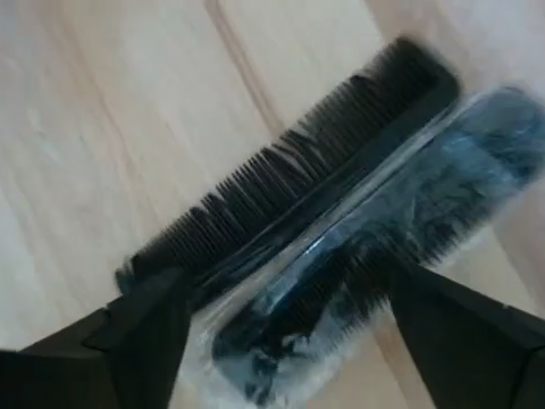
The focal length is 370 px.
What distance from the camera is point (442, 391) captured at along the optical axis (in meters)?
0.082

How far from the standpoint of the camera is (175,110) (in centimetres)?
12.6

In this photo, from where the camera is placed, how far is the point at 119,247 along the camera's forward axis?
0.399ft

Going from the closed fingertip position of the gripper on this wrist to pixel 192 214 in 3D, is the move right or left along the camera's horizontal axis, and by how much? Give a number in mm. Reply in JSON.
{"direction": "left", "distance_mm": 32}

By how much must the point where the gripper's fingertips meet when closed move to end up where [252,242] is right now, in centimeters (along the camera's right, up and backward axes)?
(-1.1, 0.8, -0.7)

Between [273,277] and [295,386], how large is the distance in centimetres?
3.5

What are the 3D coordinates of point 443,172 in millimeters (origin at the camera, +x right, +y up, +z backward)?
(53, 10, -116)

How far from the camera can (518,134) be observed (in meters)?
0.118

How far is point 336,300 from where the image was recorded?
0.115 meters

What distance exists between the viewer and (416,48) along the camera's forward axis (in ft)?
0.399

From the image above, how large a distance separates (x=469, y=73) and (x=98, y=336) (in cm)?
12.9

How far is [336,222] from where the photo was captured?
117 mm

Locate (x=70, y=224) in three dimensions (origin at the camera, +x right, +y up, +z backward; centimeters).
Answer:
(-7.0, -0.7, -12.3)

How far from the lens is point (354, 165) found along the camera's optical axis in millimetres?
117

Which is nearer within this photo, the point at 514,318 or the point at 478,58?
the point at 514,318

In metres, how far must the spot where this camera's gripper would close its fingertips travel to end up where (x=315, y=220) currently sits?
0.019

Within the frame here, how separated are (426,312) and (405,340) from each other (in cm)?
1.5

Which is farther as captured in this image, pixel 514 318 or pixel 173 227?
pixel 173 227

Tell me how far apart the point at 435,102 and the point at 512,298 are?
64 millimetres

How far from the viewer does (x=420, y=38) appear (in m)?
0.124

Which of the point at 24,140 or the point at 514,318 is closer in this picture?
the point at 514,318

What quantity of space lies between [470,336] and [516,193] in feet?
0.211

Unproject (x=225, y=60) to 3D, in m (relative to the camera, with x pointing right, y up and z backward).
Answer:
(-0.016, 0.049, -0.126)

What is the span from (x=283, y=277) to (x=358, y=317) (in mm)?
26

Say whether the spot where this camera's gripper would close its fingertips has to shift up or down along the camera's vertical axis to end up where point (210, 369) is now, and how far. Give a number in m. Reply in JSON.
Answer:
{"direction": "down", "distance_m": 0.032}
